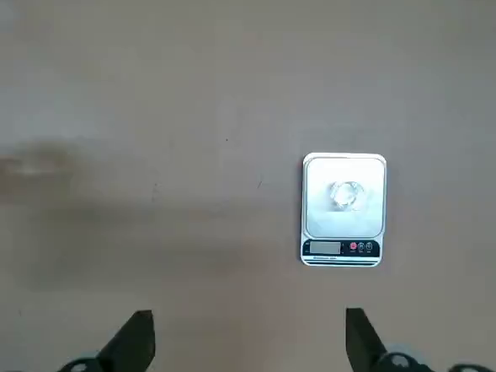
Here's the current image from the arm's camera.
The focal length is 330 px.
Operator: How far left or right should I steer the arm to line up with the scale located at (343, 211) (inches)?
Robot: right: 5
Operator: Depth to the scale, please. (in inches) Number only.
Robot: 22
